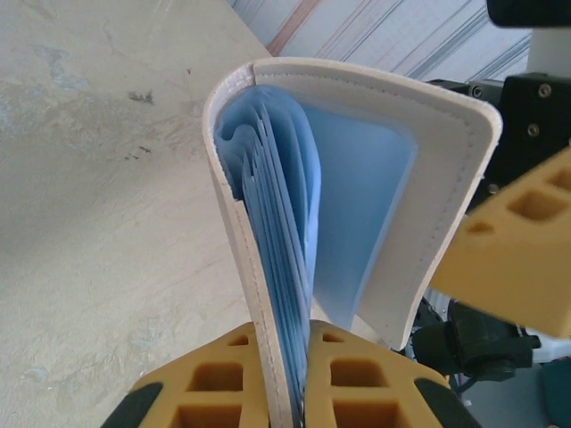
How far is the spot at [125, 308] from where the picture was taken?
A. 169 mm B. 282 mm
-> B.
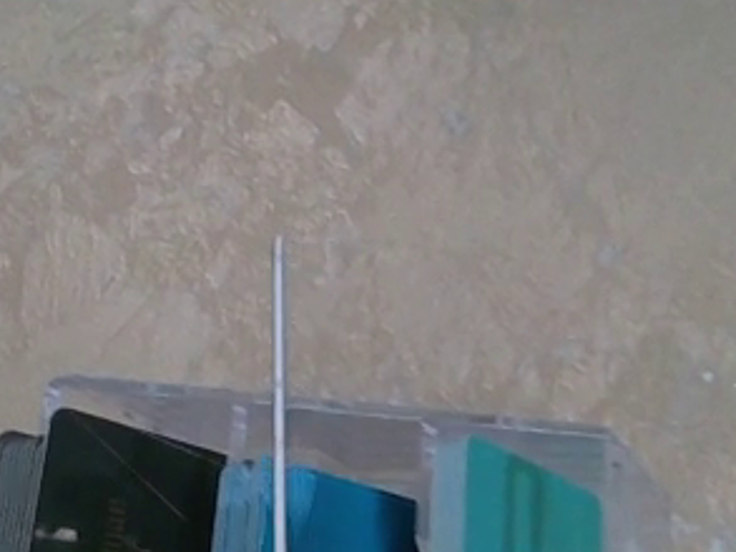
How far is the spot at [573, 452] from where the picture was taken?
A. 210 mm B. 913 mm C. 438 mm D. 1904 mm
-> A.
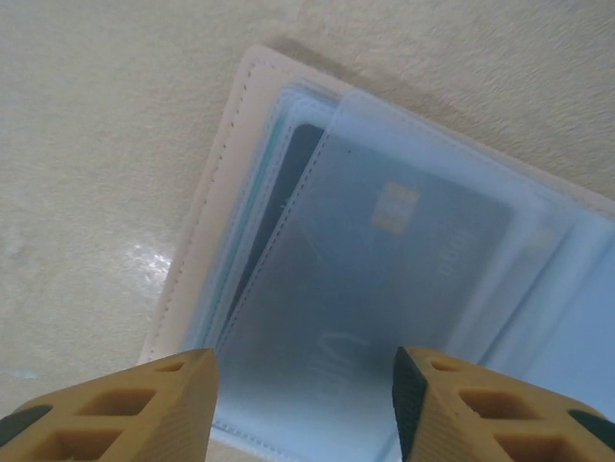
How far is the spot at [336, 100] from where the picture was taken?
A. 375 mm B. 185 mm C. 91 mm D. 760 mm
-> C.
